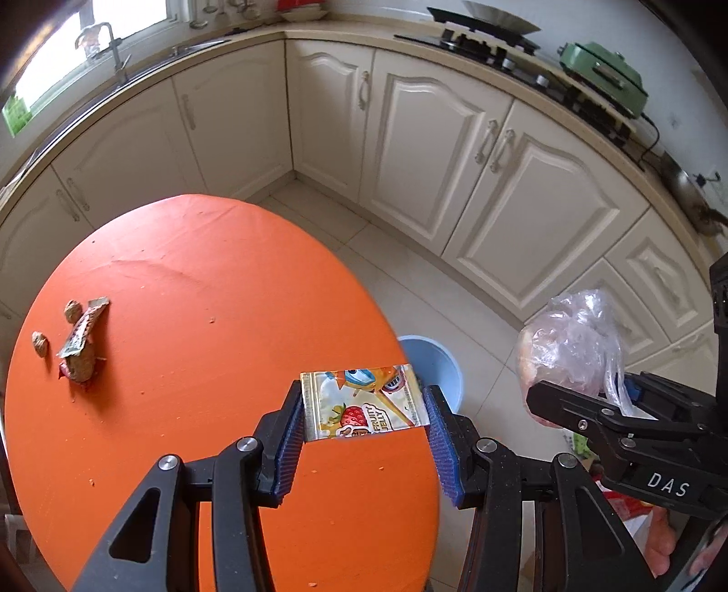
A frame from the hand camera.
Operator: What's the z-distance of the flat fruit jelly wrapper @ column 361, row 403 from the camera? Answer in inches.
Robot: That's 4.3 inches.
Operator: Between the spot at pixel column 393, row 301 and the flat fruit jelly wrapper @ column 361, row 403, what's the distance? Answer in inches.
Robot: Close to 38.6 inches.
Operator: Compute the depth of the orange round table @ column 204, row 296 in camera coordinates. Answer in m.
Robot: Roughly 0.232 meters from the viewpoint.
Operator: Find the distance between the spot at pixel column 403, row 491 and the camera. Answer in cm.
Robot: Maybe 18.0 centimeters.
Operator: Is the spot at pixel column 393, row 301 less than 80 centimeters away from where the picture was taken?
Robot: nope
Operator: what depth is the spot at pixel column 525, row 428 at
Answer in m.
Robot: Approximately 0.906 meters.
